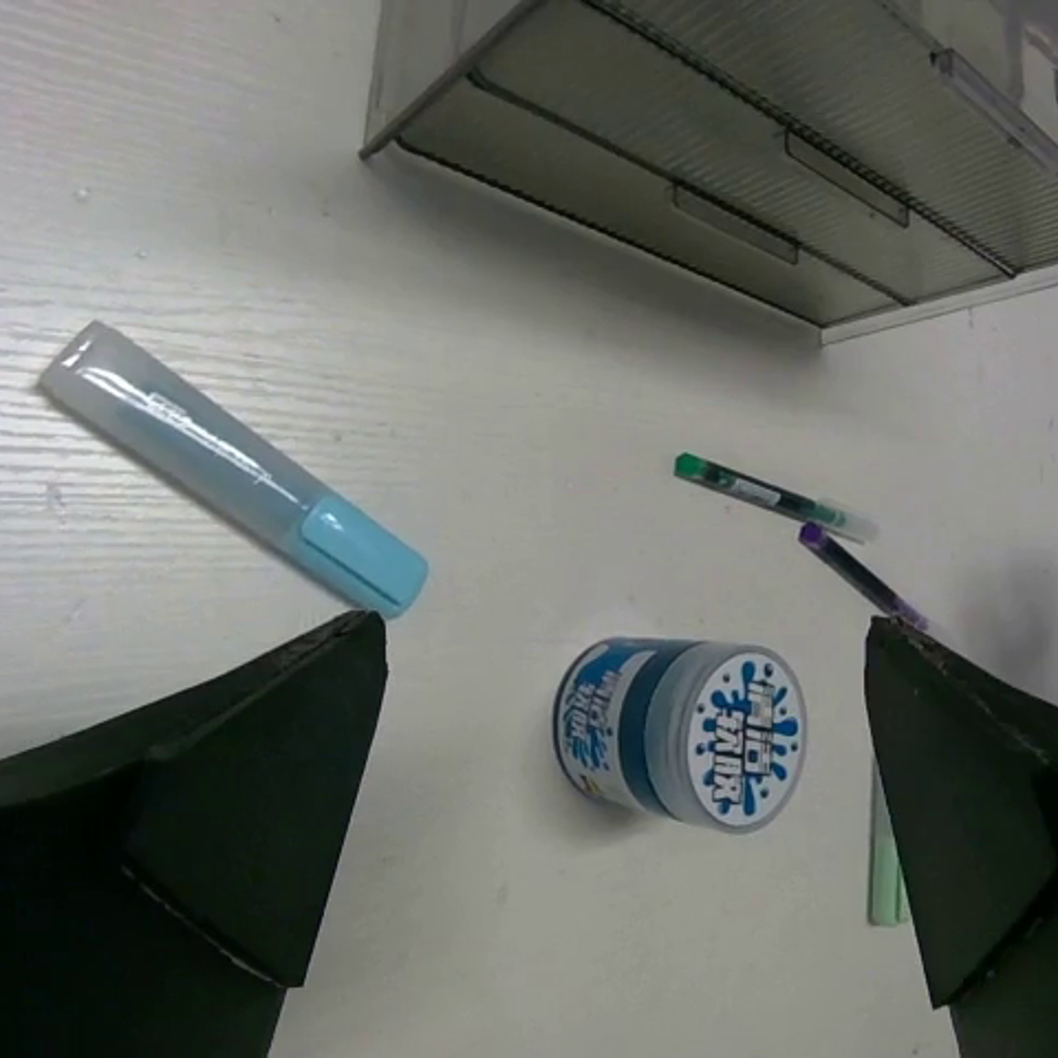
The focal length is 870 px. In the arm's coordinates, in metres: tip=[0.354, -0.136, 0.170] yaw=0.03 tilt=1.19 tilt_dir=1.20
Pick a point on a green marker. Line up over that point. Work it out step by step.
Green marker: at (691, 468)
Going straight down, the gripper lands at: (285, 643)
Gap right in the image ~ 0.164 m
Gap up in the image ~ 0.077 m
Image right, in the arm's axes = (cos(yaw), sin(yaw)) = (cos(0.03), sin(0.03)) = (1.000, 0.030)
Image up, in the arm's axes = (-sin(yaw), cos(yaw)) = (-0.030, 1.000)
Move = gap right * image right + gap up * image up = 0.164 * (1.000, 0.030) + 0.077 * (-0.030, 1.000) = (0.162, 0.082) m
Target = tip + move = (0.354, -0.136) + (0.162, 0.082) = (0.516, -0.054) m
Distance to move = sqrt(0.162**2 + 0.082**2) = 0.182 m
Already lined up (within 0.02 m)? 0.182 >= 0.02, so no
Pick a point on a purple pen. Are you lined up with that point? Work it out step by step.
Purple pen: at (827, 549)
Going straight down, the gripper lands at: (285, 643)
Gap right in the image ~ 0.262 m
Gap up in the image ~ 0.050 m
Image right, in the arm's axes = (cos(yaw), sin(yaw)) = (cos(0.03), sin(0.03)) = (1.000, 0.030)
Image up, in the arm's axes = (-sin(yaw), cos(yaw)) = (-0.030, 1.000)
Move = gap right * image right + gap up * image up = 0.262 * (1.000, 0.030) + 0.050 * (-0.030, 1.000) = (0.261, 0.058) m
Target = tip + move = (0.354, -0.136) + (0.261, 0.058) = (0.615, -0.078) m
Distance to move = sqrt(0.261**2 + 0.058**2) = 0.267 m
Lined up (within 0.02 m)? 0.267 >= 0.02, so no
